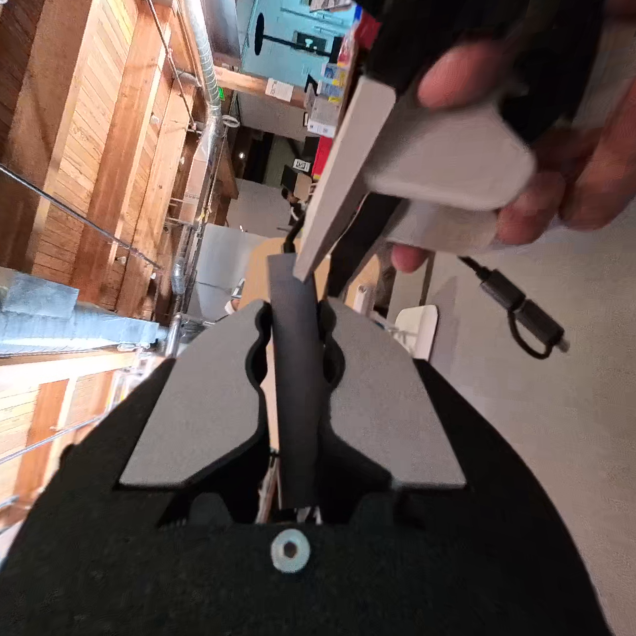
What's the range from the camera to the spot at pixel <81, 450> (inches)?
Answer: around 2.5 inches
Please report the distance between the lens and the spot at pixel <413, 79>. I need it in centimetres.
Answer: around 10.0 centimetres
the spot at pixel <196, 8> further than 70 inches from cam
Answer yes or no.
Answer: yes
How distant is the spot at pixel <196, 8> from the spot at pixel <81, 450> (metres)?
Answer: around 5.524 metres
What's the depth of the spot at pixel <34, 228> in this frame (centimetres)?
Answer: around 259.8 centimetres
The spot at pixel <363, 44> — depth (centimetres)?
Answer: around 256.5 centimetres
